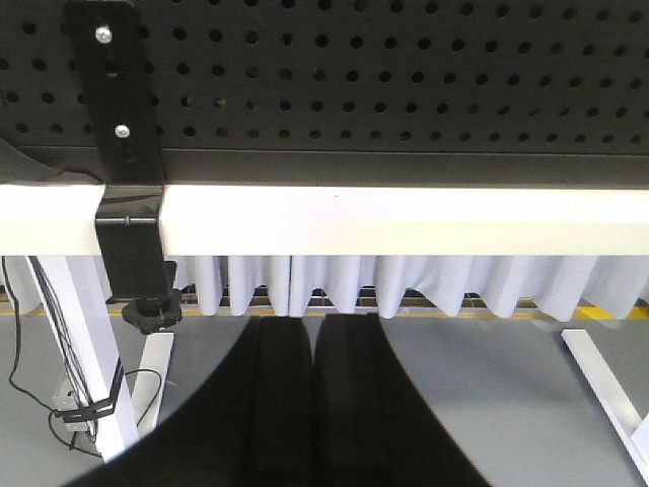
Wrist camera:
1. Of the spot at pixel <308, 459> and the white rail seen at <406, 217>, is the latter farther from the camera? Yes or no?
Yes
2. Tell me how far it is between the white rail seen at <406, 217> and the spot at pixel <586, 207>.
10.4 cm
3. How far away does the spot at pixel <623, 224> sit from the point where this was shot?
27.8 cm
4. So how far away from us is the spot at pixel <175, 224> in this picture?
25.5 cm
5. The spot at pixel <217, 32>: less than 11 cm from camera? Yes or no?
No
